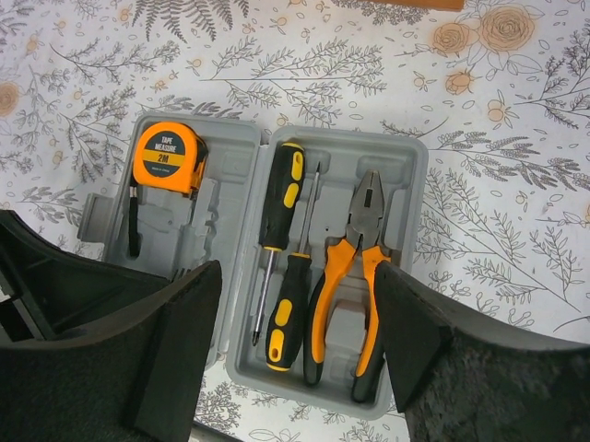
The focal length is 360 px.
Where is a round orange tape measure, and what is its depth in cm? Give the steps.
Position in the image: (171, 152)
Opposite edges: (135, 149), (205, 163)
Size in the image = sqrt((205 - 135)^2 + (163 - 149)^2) = 71 px
True size ≈ 6.1 cm
Depth = focal length * true size / size in the image = 360 * 6.1 / 71 = 30.9 cm
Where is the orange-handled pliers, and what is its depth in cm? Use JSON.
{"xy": [365, 214], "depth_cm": 26.1}
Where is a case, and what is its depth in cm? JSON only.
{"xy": [222, 232], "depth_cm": 29.9}
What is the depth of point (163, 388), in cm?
8.9
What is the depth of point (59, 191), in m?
0.354
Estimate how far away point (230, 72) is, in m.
0.329
